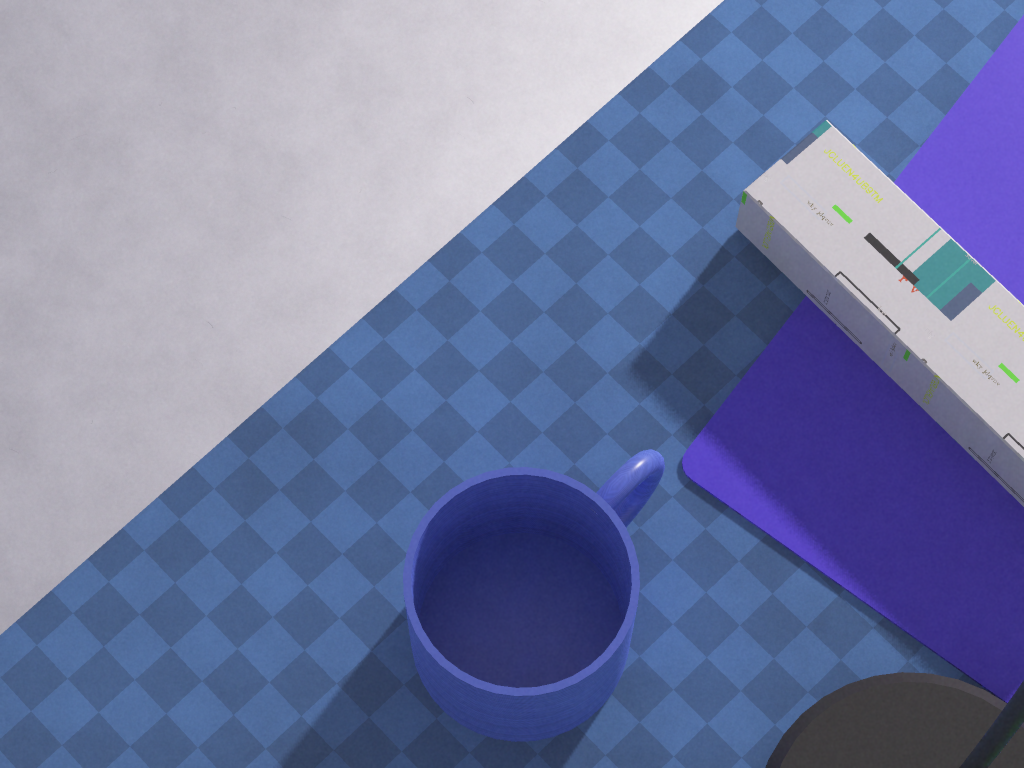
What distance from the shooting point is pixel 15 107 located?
2.050m

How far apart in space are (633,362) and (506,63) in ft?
3.547

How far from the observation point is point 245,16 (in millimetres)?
2080

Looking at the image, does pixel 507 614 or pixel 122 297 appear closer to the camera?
pixel 507 614

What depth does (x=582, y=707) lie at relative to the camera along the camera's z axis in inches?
36.89

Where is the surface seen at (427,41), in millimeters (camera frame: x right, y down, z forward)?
(-71, -289, 2072)

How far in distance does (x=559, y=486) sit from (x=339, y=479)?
0.386ft

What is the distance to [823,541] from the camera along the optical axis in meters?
0.989

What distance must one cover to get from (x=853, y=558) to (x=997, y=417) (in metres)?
0.081

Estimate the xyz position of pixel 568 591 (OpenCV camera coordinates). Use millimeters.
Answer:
(23, 83, 979)

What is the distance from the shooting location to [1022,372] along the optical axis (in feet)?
3.195

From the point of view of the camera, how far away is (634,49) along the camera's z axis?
6.790 feet

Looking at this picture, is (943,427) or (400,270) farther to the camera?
(400,270)

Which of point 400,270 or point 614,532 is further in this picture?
point 400,270

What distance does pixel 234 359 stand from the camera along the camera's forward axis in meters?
1.972

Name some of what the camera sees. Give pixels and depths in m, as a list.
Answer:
- mug (526, 596): 0.978 m

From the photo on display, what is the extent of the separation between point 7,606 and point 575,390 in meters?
0.996

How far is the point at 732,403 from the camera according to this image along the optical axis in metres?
1.009
